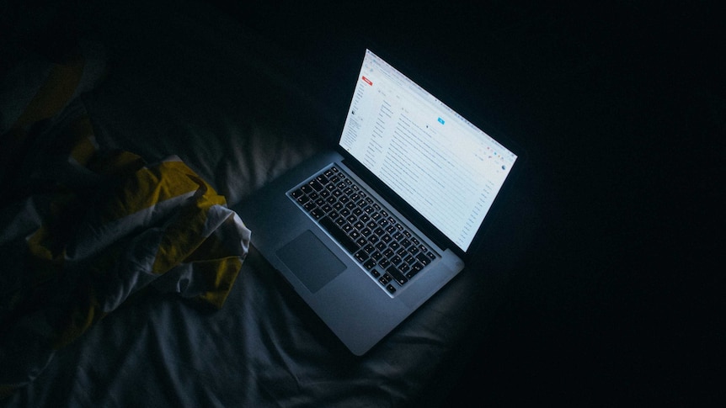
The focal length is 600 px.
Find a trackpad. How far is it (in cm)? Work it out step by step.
Location: (311, 261)
Opposite edges: (287, 243), (333, 278)
Size in the image = √((333 - 287)² + (278 - 243)²) = 58 px
Physical size ≈ 8.6 cm
Distance = focal length × physical size / size in the image = 600 × 8.6 / 58 = 89.0 cm
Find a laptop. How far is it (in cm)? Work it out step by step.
Location: (381, 206)
Opposite edges: (310, 304), (451, 110)
Size in the image = √((451 - 310)² + (304 - 110)²) = 240 px
Physical size ≈ 36.7 cm
Distance = focal length × physical size / size in the image = 600 × 36.7 / 240 = 91.8 cm
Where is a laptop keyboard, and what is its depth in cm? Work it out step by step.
Location: (364, 228)
Opposite edges: (310, 181), (416, 273)
Size in the image = √((416 - 310)² + (273 - 181)²) = 140 px
Physical size ≈ 22.2 cm
Distance = focal length × physical size / size in the image = 600 × 22.2 / 140 = 95.1 cm
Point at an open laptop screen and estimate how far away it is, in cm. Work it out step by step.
Location: (424, 151)
Opposite edges: (358, 76), (486, 213)
Size in the image = √((486 - 358)² + (213 - 76)²) = 187 px
Physical size ≈ 28.1 cm
Distance = focal length × physical size / size in the image = 600 × 28.1 / 187 = 90.2 cm
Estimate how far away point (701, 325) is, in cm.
95.1
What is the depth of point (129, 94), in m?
1.065
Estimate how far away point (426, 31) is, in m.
0.948
